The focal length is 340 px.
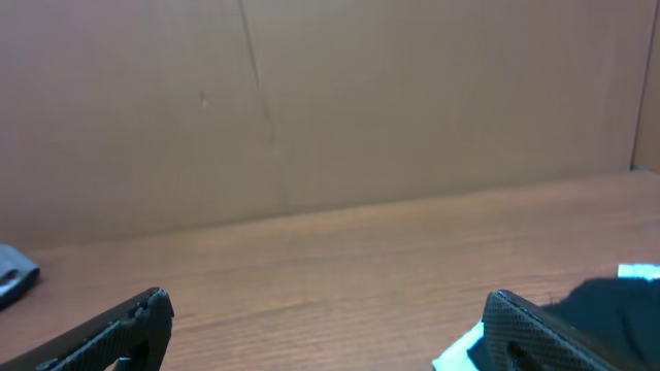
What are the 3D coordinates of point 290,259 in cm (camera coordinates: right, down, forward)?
(-5.7, 11.7, 52.2)

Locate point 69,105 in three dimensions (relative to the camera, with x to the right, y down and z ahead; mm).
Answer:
(-451, -138, 581)

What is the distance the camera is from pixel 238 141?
0.613m

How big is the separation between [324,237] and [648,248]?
43.5 centimetres

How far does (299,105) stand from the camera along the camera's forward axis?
59.0cm

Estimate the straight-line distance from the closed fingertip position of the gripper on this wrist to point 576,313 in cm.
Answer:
35.1

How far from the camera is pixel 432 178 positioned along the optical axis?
646 mm

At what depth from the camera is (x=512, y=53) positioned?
1.843 ft

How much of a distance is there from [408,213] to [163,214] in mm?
480

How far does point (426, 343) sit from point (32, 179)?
29.48 inches

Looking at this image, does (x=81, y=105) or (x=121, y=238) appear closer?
(x=81, y=105)

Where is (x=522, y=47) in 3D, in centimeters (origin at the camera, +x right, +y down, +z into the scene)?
(32.9, -23.0, 55.9)

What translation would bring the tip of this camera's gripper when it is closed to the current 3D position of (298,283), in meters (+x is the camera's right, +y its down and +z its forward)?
(-0.039, 0.102, 0.365)

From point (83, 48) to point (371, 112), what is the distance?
1.620 ft

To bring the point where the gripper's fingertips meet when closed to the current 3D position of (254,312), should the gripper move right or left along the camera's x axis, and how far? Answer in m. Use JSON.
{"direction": "left", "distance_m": 0.091}

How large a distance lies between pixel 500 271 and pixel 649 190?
1.154ft

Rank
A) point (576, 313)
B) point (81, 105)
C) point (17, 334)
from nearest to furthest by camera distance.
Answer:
point (576, 313) → point (17, 334) → point (81, 105)

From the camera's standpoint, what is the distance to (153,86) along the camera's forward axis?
1.874 ft

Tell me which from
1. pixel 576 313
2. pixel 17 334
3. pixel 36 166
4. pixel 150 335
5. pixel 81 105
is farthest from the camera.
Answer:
pixel 36 166

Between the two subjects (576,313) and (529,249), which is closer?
(576,313)

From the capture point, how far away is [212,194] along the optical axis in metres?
0.654

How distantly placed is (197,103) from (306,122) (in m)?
0.194

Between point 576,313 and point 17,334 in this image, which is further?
point 17,334

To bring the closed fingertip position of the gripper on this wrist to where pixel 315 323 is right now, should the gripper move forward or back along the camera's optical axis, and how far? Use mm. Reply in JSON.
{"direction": "forward", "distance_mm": 292}

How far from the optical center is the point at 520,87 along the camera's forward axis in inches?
22.96

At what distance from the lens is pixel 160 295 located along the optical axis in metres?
0.090

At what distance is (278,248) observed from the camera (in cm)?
55.4
